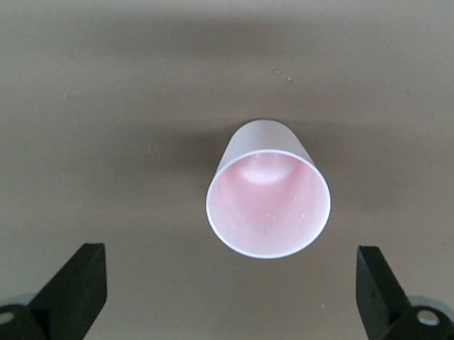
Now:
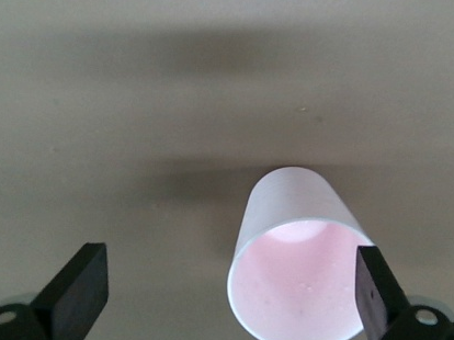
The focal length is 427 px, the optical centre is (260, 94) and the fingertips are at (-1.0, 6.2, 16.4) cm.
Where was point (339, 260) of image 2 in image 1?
[299, 196]
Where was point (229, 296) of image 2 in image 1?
[206, 211]
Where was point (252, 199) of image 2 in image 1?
[231, 144]
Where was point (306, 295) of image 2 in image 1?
[270, 221]
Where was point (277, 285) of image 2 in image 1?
[247, 213]
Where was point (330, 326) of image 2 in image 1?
[287, 242]
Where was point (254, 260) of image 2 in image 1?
[229, 191]
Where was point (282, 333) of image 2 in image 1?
[248, 245]
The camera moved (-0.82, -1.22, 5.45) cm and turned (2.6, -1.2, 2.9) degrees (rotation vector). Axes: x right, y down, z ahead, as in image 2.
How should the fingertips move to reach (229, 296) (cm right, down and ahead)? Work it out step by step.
Match in image 1: (206, 211)
Lens distortion: small
Without the rotation = (206, 211) rotated by (-2.6, 1.2, -2.9) degrees = (221, 234)
Shift in y = 234 - 296 = -62 px
Pixels from centre = 234 - 94 = 140 px
Depth = (focal length · move down - pixels from centre · move ahead) / shift = (427 · (-1.22) - 140 · 5.45) / (-62) = (-520.94 - 763) / (-62) = -1283.94 / (-62) = 20.7 cm
Right of the camera = (x - centre x) · depth / focal length = (229 - 260) · 20.7 / 427 = -1.5 cm
Down from the camera = (y - centre y) · depth / focal length = (296 - 94) · 20.7 / 427 = 9.8 cm
From the fingertips = (right, down, depth) - fingertips = (-1.5, 9.8, 20.7) - (-1.0, 6.2, 16.4) = (-0.5, 3.6, 4.3) cm
Between the fingers? no
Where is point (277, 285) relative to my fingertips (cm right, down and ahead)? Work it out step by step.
Match in image 1: (247, 213)
Lens distortion: small
Without the rotation = (247, 213) rotated by (-2.6, 1.2, -2.9) degrees = (262, 234)
Shift in y = 234 - 285 = -51 px
Pixels from centre = 234 - 94 = 140 px
Depth = (focal length · move down - pixels from centre · move ahead) / shift = (427 · (-1.22) - 140 · 5.45) / (-51) = (-520.94 - 763) / (-51) = -1283.94 / (-51) = 25.2 cm
Right of the camera = (x - centre x) · depth / focal length = (277 - 260) · 25.2 / 427 = 1.0 cm
Down from the camera = (y - centre y) · depth / focal length = (285 - 94) · 25.2 / 427 = 11.3 cm
From the fingertips = (right, down, depth) - fingertips = (1.0, 11.3, 25.2) - (-1.0, 6.2, 16.4) = (2.0, 5.1, 8.8) cm
Between the fingers? no
